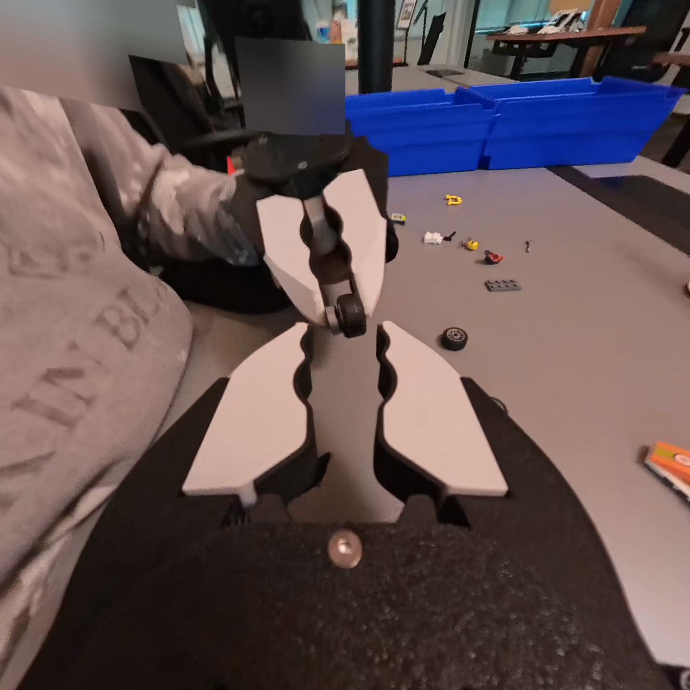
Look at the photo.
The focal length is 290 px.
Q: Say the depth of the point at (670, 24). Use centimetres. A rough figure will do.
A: 255 cm
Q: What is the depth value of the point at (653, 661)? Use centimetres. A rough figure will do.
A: 4 cm
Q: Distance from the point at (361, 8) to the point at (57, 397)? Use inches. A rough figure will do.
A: 38 in
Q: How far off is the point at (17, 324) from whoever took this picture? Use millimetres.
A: 143 mm
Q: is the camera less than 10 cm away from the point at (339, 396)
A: no
